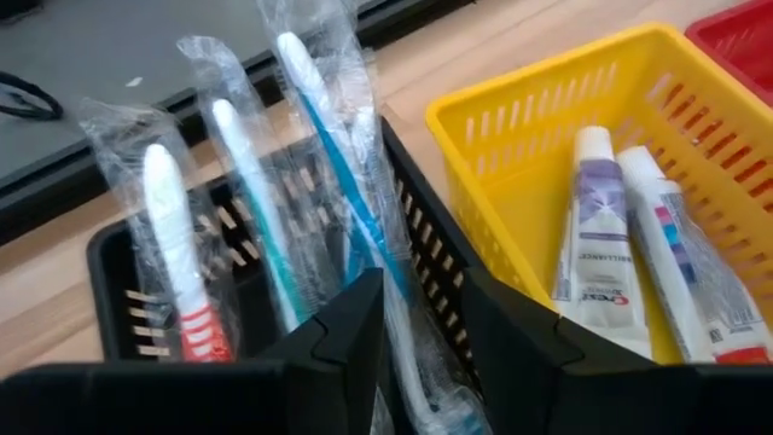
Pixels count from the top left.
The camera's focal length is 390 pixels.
1. Trimming a strip off just one side edge, which side, right or left, would you crop to cut out the white cap seen at (592, 139) but keep the white toothpaste tube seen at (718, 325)?
[1] left
[2] right
1
2. If a sideways scanning beam hits the white cap seen at (592, 139) after the white toothpaste tube, is it travelling toward the left or right?
[1] right
[2] left
2
3. Does dragging the yellow basket seen at (637, 83) leftward take it away from the middle of the image?
[1] no
[2] yes
1
4. To tow the red basket seen at (731, 35) closer to the centre of the photo, which side of it should the rope be tied to, left or right?
[1] left
[2] right
1
